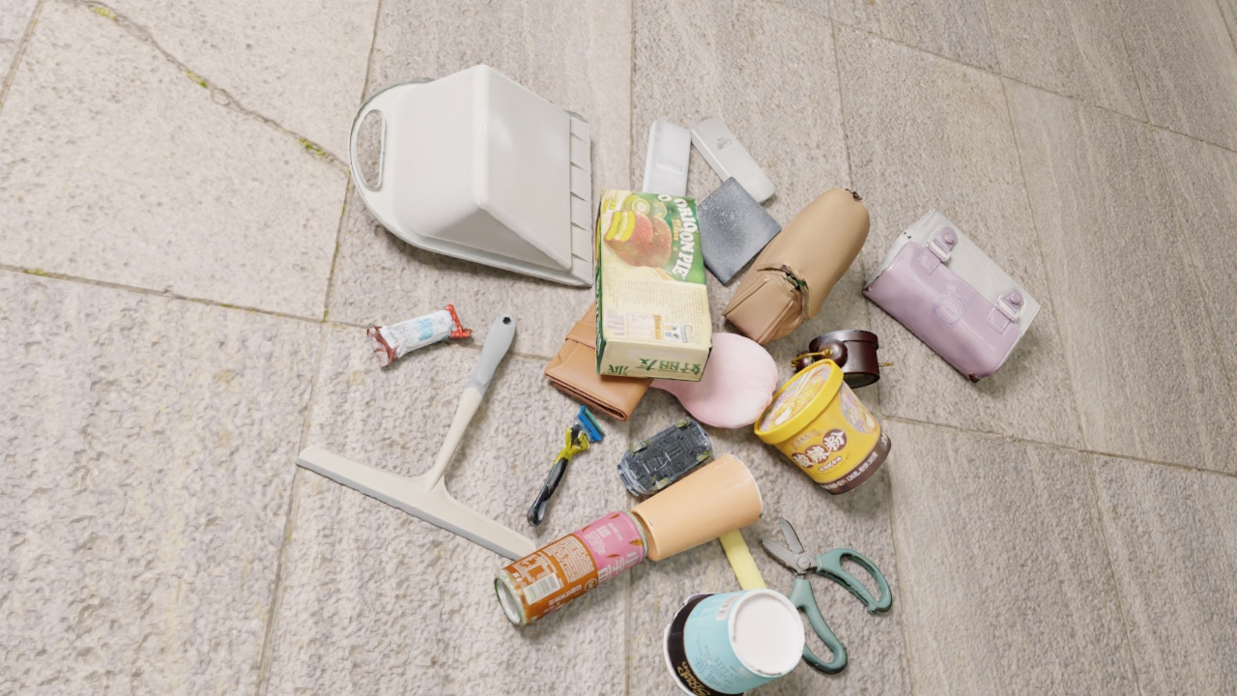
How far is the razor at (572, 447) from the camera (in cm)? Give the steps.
Opposite edges: (594, 417), (530, 524)
Physical span across the view: about 12.8 cm
Apparent span = sqrt((594 - 530)^2 + (524 - 417)^2) = 125 px
Focal length: about 890 px
Distance = focal length * physical span / apparent span = 890 * 12.8 / 125 = 91.1 cm
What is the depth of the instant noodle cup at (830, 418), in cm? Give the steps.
Opposite edges: (782, 384), (873, 474)
Physical span across the view: about 14.3 cm
Apparent span = sqrt((873 - 782)^2 + (474 - 384)^2) = 128 px
Distance = focal length * physical span / apparent span = 890 * 14.3 / 128 = 99.4 cm
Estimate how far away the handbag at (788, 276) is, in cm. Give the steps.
Opposite edges: (854, 191), (750, 338)
Physical span across the view: about 21.5 cm
Apparent span = sqrt((854 - 750)^2 + (338 - 191)^2) = 180 px
Distance = focal length * physical span / apparent span = 890 * 21.5 / 180 = 106.3 cm
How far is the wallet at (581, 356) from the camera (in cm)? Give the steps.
Opposite edges: (565, 339), (645, 393)
Physical span across the view: about 10.5 cm
Apparent span = sqrt((645 - 565)^2 + (393 - 339)^2) = 97 px
Distance = focal length * physical span / apparent span = 890 * 10.5 / 97 = 96.3 cm
